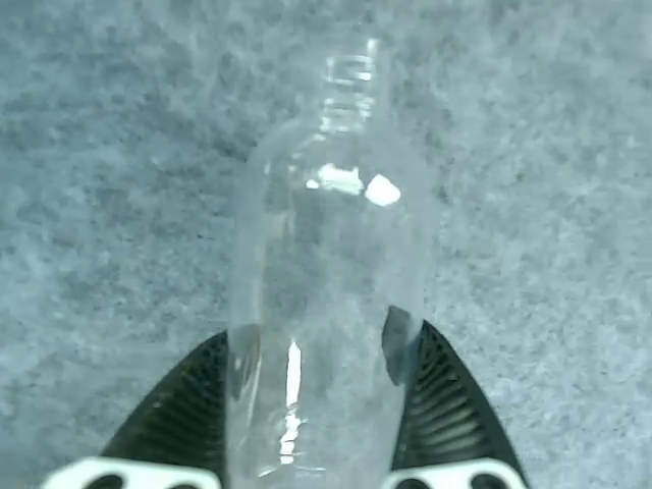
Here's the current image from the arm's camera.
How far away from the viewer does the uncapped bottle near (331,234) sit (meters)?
I'd say 0.111 m.
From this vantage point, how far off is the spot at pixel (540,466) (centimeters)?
Around 15.3 cm.
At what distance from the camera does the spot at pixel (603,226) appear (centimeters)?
I'd say 13.6 cm.
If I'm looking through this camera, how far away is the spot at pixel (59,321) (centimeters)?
Somewhere near 11.1 cm.
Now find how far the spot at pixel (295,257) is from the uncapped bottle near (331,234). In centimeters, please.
Looks like 1.0 cm.
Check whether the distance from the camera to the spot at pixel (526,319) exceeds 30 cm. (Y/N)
N
